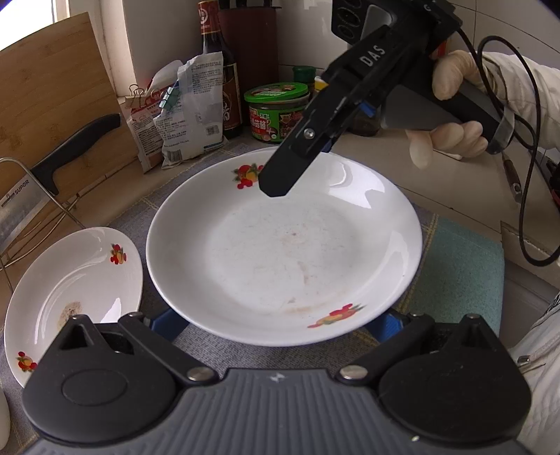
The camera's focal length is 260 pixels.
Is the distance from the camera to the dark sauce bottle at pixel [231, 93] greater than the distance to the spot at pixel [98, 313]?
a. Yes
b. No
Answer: a
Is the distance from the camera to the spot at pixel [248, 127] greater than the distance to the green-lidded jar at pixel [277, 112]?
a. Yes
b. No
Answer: a
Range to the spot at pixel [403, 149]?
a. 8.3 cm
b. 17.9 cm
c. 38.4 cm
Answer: c
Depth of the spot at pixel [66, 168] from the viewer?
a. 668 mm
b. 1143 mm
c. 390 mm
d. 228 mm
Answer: d
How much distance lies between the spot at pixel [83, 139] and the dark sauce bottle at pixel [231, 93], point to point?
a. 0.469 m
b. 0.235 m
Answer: b
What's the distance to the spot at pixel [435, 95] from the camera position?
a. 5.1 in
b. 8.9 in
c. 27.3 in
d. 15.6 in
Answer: a
